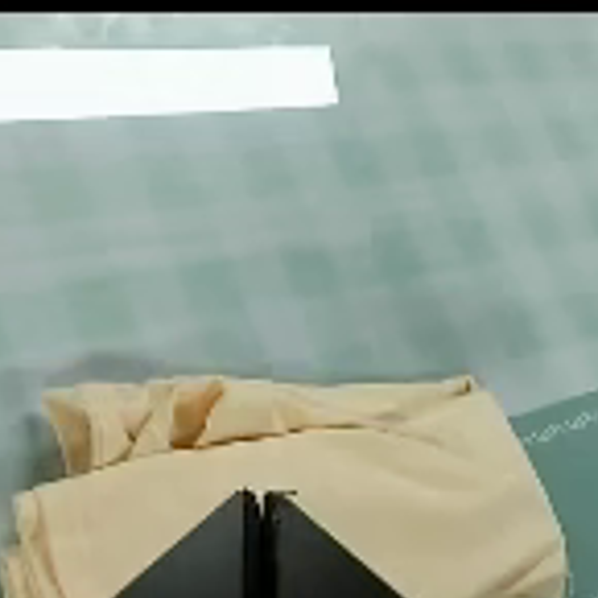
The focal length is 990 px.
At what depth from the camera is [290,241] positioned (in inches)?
25.78

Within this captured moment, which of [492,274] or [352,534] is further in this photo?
[492,274]

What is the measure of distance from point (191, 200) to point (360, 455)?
0.20m

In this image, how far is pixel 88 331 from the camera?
21.84 inches

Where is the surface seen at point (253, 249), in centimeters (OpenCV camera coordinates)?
(-2.9, -3.1, 63.7)

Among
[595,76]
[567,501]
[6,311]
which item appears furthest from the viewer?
[595,76]

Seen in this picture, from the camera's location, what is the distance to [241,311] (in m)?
0.61

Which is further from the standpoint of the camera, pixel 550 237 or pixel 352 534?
pixel 550 237

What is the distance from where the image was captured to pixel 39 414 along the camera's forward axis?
1.705ft

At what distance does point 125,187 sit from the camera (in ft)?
2.00

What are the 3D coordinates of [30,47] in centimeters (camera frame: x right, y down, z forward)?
(-16.6, -15.5, 62.1)

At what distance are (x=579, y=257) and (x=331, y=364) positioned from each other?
27.0 cm

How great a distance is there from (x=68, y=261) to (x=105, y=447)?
121 millimetres

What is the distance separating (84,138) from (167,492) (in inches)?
9.15

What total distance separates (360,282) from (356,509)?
0.578 feet

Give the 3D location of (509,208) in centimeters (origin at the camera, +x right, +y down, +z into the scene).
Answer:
(16.2, -7.0, 77.7)

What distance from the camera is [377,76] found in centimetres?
76.7

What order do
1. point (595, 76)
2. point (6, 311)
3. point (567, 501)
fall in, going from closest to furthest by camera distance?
point (6, 311) < point (567, 501) < point (595, 76)

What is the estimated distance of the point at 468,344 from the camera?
0.69 metres

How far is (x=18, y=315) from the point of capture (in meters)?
0.54

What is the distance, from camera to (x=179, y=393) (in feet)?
1.76

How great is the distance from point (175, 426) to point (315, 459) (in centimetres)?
8.2

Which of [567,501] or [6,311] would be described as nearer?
[6,311]
